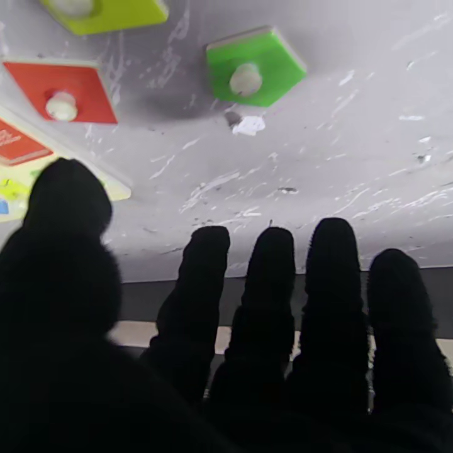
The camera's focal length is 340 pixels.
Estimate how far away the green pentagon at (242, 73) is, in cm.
14.7
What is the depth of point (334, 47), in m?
0.139
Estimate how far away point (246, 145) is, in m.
0.205
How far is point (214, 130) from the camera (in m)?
0.194
